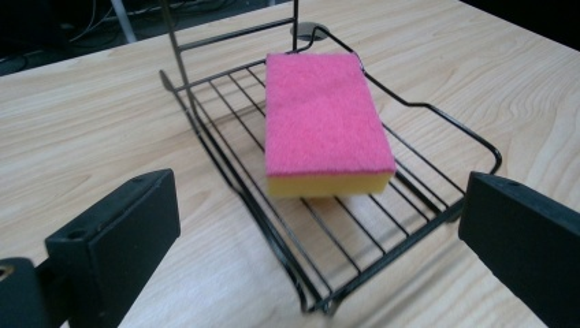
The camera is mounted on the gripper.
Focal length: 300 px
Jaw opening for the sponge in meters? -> The sponge: about 0.067 metres.
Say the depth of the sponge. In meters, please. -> The camera is 0.157 metres from the sponge.
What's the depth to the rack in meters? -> Around 0.197 metres.
